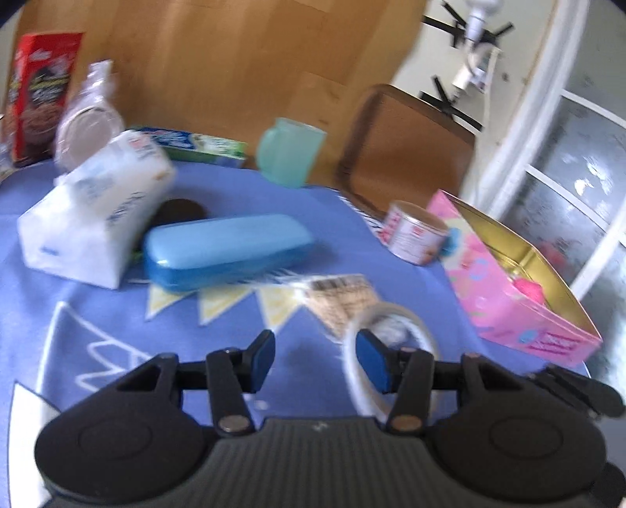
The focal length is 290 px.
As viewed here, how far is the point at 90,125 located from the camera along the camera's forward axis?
0.764 feet

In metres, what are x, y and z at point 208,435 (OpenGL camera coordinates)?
(-0.026, -0.039, -0.055)

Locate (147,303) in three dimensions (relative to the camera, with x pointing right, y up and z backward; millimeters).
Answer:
(-115, -24, -169)

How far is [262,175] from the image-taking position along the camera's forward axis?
443 mm

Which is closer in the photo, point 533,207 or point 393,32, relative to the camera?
point 393,32

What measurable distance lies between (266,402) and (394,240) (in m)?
0.270

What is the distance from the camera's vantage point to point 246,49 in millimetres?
374

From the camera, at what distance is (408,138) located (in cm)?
54.9

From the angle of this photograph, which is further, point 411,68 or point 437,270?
point 411,68

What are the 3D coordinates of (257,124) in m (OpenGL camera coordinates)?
(-0.113, 0.258, -0.471)

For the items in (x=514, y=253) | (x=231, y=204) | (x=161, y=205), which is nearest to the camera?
(x=161, y=205)

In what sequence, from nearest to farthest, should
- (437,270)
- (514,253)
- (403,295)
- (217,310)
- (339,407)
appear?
1. (339,407)
2. (217,310)
3. (403,295)
4. (437,270)
5. (514,253)

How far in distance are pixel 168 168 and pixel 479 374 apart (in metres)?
0.285

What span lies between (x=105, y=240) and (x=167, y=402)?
5.29 inches

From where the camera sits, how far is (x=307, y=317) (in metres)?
0.220

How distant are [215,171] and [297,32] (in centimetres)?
28.6

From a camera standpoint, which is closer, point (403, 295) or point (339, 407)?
point (339, 407)

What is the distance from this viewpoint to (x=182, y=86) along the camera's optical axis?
37.9 cm

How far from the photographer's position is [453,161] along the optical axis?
622 mm

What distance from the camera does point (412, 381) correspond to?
0.077 metres

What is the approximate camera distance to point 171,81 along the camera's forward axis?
36.6 centimetres

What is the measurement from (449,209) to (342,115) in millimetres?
271

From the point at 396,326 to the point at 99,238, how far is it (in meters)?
0.215
